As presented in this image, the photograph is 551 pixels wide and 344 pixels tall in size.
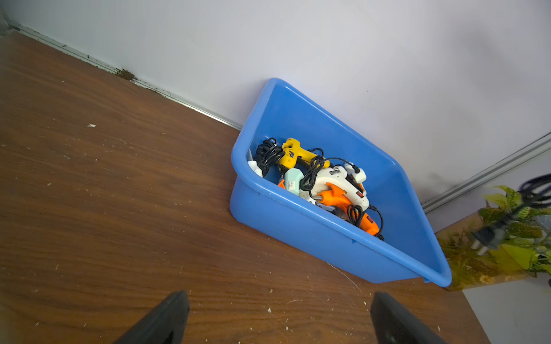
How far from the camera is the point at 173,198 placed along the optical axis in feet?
0.956

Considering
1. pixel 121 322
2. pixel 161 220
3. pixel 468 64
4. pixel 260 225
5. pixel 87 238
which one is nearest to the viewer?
pixel 121 322

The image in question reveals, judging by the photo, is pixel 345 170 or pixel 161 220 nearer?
pixel 161 220

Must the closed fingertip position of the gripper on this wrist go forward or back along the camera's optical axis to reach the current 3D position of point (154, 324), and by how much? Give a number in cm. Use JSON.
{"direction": "back", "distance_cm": 2.6}

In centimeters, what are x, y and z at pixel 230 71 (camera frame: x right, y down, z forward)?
(-9.5, -22.0, 40.0)

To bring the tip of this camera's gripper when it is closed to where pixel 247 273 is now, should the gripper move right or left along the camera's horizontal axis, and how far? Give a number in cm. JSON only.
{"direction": "left", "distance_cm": 4.1}

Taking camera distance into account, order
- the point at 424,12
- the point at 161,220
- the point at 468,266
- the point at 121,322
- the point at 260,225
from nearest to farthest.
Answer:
the point at 121,322, the point at 161,220, the point at 260,225, the point at 424,12, the point at 468,266

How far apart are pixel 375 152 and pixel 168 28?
501 millimetres

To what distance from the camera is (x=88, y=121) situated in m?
0.295

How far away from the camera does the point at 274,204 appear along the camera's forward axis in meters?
0.249

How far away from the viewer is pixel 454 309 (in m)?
0.494

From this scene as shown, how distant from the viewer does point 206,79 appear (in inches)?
16.21

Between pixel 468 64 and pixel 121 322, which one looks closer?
pixel 121 322

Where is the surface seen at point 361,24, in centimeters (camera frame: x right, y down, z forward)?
(15.3, -26.9, 34.4)

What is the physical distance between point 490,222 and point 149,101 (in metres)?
0.801

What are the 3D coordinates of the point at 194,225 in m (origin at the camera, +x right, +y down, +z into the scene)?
(-0.119, 0.056, 0.285)

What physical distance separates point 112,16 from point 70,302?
0.421 metres

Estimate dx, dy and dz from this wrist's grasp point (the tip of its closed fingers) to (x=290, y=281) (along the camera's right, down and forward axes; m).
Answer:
(0.023, 0.094, 0.213)

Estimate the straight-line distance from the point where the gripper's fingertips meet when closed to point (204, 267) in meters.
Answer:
0.198

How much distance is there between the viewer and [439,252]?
33.2cm

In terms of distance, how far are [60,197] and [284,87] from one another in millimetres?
384

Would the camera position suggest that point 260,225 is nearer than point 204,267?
No

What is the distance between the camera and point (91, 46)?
14.58 inches

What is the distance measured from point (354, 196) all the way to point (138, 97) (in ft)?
1.492

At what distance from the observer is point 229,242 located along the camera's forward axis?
0.968 feet

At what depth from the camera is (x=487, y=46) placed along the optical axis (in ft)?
1.214

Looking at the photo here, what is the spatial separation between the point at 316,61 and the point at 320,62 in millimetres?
10
